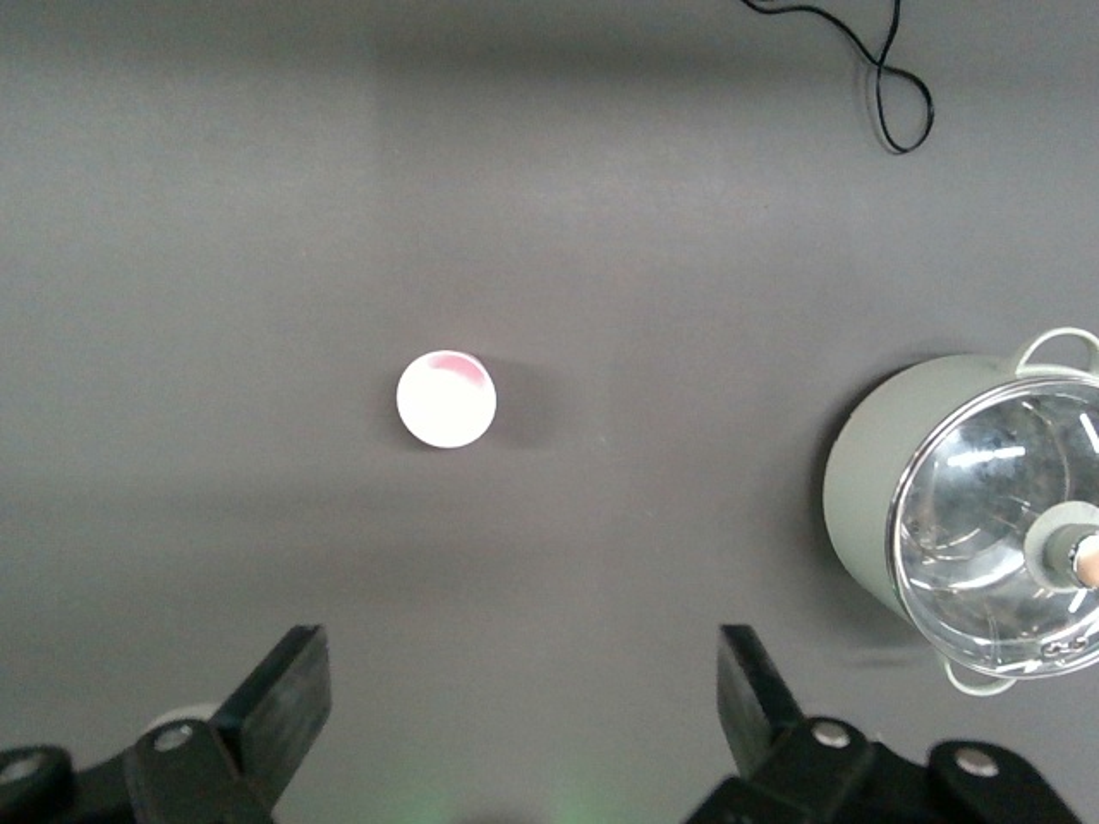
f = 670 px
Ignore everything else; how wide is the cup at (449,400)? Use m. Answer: 0.078 meters.
